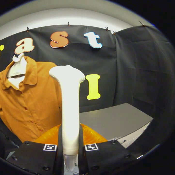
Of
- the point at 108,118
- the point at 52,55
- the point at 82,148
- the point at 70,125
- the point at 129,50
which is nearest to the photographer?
the point at 82,148

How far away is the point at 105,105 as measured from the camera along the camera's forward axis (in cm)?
99.5

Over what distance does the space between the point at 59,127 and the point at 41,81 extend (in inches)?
11.43

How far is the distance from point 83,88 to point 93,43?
23.19 inches

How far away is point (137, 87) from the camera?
81.0 centimetres

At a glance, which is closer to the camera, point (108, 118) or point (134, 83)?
point (108, 118)

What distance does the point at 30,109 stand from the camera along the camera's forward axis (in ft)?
0.999

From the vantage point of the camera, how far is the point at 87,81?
33.22 inches

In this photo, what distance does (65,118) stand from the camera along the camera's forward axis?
4.26 inches

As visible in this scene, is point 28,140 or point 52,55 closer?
point 28,140

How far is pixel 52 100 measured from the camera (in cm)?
33.8

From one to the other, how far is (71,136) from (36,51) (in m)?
0.841

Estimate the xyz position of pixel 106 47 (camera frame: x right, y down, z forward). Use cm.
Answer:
(25.4, -54.3, 83.2)

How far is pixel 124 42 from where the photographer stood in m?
0.800

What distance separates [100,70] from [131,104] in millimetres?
617

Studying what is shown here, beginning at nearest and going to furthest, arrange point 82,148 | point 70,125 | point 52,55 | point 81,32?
point 82,148, point 70,125, point 52,55, point 81,32

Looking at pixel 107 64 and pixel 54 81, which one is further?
pixel 107 64

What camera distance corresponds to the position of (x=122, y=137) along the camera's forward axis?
270 millimetres

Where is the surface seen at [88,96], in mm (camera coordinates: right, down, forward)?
(14, 112, 876)

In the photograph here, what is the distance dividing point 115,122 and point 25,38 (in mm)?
1170

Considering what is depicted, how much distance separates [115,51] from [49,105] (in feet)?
3.310

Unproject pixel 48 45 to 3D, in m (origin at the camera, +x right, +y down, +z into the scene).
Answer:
(-0.366, -0.508, 0.629)

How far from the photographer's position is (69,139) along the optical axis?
9.1 centimetres
